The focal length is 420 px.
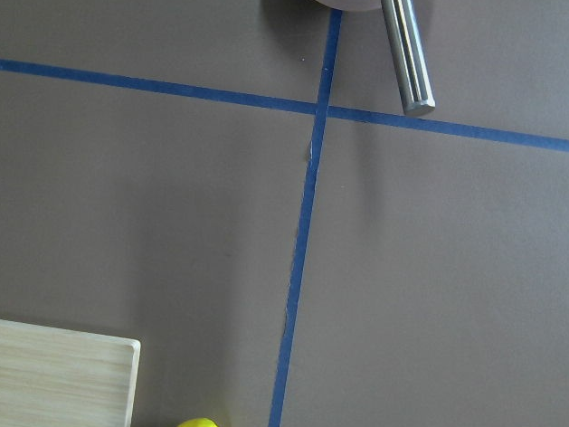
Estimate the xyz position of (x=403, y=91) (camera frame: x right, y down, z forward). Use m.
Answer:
(0.075, -0.076, 0.262)

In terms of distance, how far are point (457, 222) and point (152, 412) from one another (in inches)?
12.64

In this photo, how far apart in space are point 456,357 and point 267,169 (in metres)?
0.24

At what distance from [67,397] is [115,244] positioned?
139mm

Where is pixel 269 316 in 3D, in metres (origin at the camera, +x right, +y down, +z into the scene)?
(-0.014, 0.092, 0.374)

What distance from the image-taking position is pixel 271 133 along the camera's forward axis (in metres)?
0.37

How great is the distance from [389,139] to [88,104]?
27.1 centimetres

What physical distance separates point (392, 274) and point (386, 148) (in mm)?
112

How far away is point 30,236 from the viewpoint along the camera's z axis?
14.76 inches

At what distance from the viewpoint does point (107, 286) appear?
0.38m

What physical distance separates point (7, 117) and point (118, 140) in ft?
0.34

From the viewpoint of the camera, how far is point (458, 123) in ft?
1.22

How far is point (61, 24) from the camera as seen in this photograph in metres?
0.37

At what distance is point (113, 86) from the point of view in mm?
374

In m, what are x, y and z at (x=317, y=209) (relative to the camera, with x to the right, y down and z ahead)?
(0.029, -0.004, 0.373)

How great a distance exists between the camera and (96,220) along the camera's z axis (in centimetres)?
37.5

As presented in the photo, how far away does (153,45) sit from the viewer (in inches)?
14.71

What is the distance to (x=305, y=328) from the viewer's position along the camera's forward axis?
374 millimetres
